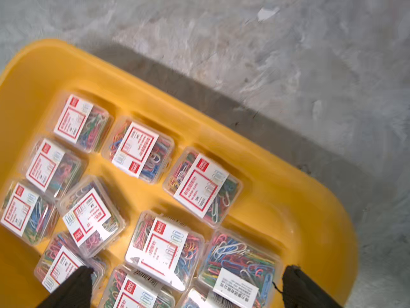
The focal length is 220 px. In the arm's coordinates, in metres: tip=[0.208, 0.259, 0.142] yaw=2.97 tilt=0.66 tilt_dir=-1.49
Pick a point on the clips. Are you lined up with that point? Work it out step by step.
Clips: pixel (164, 249)
Going straight down, the gripper lands at: (208, 231)
Offset right in the picture ≈ -0.040 m
Offset up in the picture ≈ -0.013 m
Picture right, in the arm's axes = (cos(yaw), sin(yaw)) = (cos(2.97), sin(2.97)) = (-0.985, 0.171)
Picture up, in the arm's axes = (-sin(yaw), cos(yaw)) = (-0.171, -0.985)
Move = offset right × picture right + offset up × picture up = -0.040 × (-0.985, 0.171) + (-0.013) × (-0.171, -0.985) = (0.042, 0.006) m
Goal = tip + move = (0.208, 0.259) + (0.042, 0.006) = (0.250, 0.265) m
Distance to move = √(0.042² + 0.006²) = 0.042 m
Lined up (within 0.02 m)? 0.042 ≥ 0.02, so no
